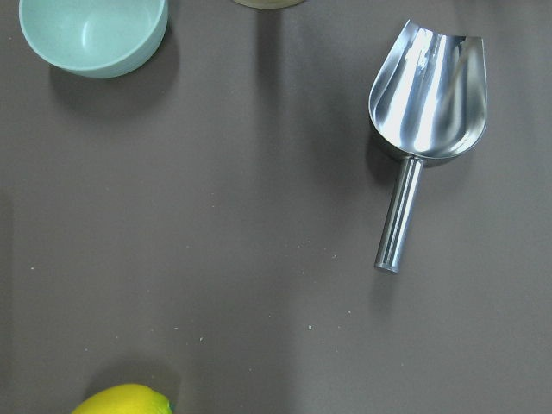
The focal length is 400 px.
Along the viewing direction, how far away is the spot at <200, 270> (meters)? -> That's 0.364 m.
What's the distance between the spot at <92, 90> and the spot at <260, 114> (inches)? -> Straight line: 6.8 in.
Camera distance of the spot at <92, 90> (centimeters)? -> The camera is 40.0 cm from the spot at <92, 90>.
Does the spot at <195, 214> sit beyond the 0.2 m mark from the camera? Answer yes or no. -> Yes.
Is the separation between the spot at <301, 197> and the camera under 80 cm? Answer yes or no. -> Yes.
